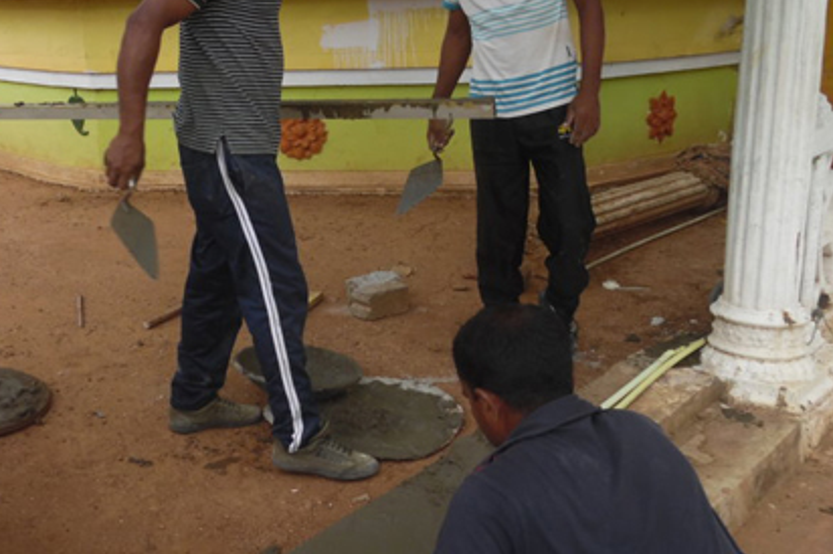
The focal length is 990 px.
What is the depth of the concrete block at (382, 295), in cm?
449.2
